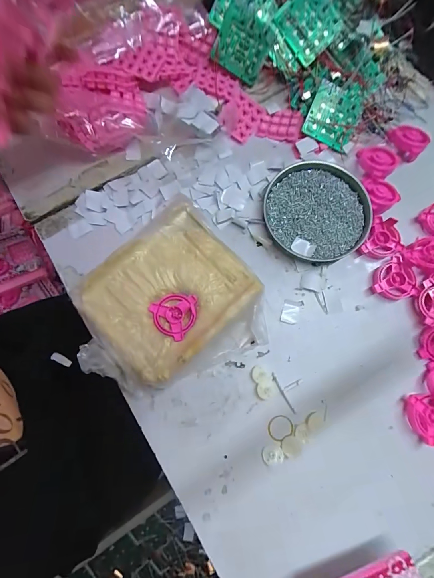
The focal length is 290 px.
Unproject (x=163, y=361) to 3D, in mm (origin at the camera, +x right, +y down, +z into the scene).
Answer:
(-61, 83, 336)

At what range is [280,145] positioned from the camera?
419mm

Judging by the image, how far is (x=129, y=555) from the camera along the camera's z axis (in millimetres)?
623

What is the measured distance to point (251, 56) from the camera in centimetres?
40.9

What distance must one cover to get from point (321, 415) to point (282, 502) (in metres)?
0.11

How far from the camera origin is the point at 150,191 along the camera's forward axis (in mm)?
408

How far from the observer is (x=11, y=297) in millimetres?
750

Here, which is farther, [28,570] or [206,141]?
[28,570]

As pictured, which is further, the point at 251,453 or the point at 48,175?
the point at 48,175

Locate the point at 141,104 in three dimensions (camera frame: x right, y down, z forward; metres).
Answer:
(-0.100, -0.246, 0.392)

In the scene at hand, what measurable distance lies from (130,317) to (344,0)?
1.678 feet

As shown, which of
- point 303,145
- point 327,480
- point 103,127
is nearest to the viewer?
point 327,480

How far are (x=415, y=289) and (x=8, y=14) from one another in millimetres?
463

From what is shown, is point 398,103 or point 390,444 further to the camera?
point 398,103

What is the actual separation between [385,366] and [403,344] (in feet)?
0.12

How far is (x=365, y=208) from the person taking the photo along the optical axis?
38.4 cm

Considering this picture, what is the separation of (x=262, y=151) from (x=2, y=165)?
355 mm

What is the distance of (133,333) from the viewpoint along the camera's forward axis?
34.7 cm

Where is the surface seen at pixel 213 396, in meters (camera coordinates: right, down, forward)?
(-0.005, 0.130, 0.355)

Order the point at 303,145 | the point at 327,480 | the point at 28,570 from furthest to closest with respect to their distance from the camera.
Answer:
1. the point at 28,570
2. the point at 303,145
3. the point at 327,480

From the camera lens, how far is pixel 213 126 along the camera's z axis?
1.273ft

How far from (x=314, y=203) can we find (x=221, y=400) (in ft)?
0.93

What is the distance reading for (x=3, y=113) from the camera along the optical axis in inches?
10.41
